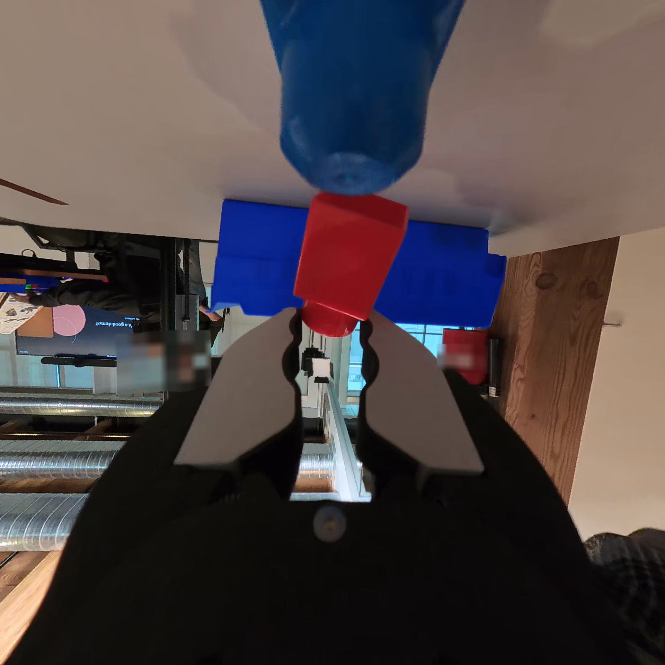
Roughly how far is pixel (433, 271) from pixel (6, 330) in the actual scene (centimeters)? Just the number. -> 306.1
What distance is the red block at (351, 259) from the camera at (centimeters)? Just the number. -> 9.2
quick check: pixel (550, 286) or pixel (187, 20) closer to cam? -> pixel (187, 20)
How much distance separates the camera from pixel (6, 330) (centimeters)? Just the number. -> 205.0
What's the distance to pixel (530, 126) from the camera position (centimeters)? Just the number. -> 12.5
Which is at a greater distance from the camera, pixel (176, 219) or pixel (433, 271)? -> pixel (176, 219)
